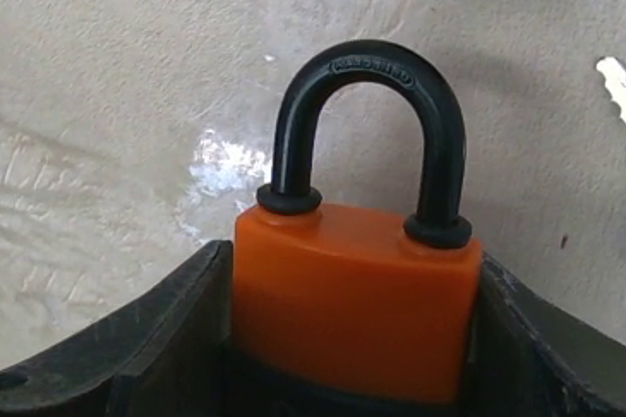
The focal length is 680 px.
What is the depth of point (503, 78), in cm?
13.9
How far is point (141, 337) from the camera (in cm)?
8.9
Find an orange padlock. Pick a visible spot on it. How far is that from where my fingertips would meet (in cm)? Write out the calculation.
Where the fingertips would meet: at (346, 258), depth ≈ 14.9 cm
Orange padlock: at (352, 299), depth ≈ 10.8 cm
Ahead = object depth - fingertip depth = 10.8 - 14.9 = -4.1 cm
Right of the fingertips ≈ 0.1 cm
Down from the fingertips ≈ 0.2 cm
Total distance = √(ahead² + right² + down²) = √((-4.1)² + 0.1² + 0.2²) = 4.1 cm
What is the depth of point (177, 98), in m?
0.161
